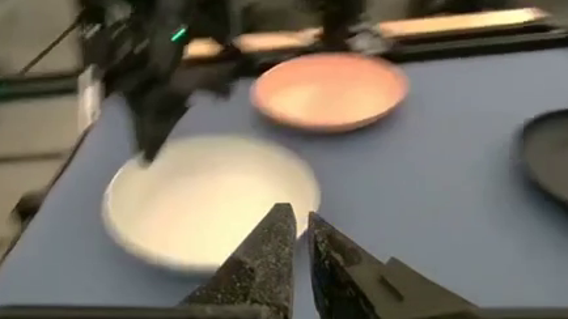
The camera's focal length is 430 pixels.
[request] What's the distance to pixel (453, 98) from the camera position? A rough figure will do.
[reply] Its depth is about 22 inches.
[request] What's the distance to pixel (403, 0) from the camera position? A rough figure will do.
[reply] Its depth is about 115 inches.
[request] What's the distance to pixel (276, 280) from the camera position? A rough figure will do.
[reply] Its depth is about 3 inches.
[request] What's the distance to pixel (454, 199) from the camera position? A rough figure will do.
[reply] Its depth is about 16 inches.
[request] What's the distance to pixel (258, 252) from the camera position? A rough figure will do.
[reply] Its depth is about 3 inches.
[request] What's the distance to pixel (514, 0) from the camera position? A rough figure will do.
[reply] Its depth is about 107 inches.
